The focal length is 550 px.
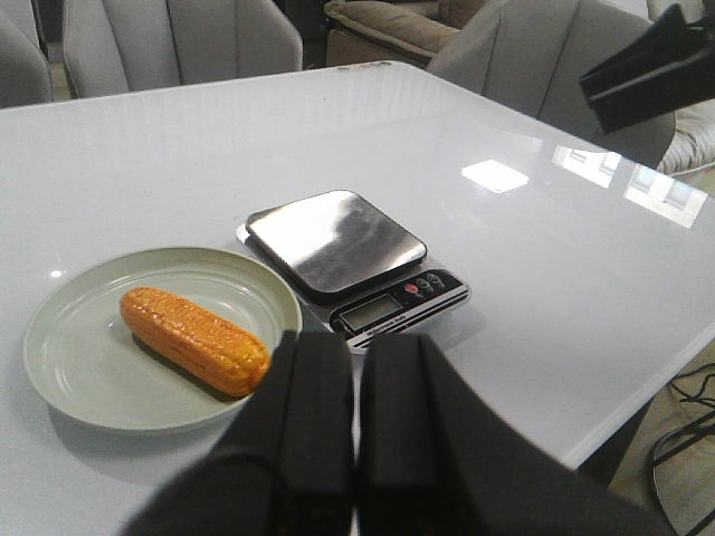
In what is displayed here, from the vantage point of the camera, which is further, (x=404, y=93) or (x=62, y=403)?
(x=404, y=93)

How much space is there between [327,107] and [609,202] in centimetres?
45.6

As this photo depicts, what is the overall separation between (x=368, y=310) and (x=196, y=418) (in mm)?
165

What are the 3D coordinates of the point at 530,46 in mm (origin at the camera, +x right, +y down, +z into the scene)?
(342, -392, 1098)

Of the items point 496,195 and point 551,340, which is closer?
point 551,340

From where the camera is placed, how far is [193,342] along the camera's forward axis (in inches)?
15.14

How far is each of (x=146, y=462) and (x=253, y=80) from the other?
75.8 cm

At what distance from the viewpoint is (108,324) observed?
43.8 cm

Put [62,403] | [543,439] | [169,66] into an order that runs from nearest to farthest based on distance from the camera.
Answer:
[62,403] < [543,439] < [169,66]

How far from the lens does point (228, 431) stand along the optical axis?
78mm

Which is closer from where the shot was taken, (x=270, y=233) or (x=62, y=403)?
(x=62, y=403)

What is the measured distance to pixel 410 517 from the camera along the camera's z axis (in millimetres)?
75

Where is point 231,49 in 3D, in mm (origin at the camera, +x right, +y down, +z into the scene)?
(-278, -424, 1208)

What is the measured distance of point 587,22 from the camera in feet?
3.386

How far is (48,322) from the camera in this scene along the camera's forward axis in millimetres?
415

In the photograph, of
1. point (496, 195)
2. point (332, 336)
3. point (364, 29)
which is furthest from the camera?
point (364, 29)

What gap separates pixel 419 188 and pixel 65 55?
0.697 metres

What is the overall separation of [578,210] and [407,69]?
1.829 ft

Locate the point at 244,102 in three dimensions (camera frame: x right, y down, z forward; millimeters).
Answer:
(-185, -228, 890)

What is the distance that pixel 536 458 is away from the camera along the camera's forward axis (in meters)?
0.070

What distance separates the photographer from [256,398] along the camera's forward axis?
0.087 m

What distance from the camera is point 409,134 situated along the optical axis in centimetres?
85.2

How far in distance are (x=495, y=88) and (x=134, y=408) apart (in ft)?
3.298
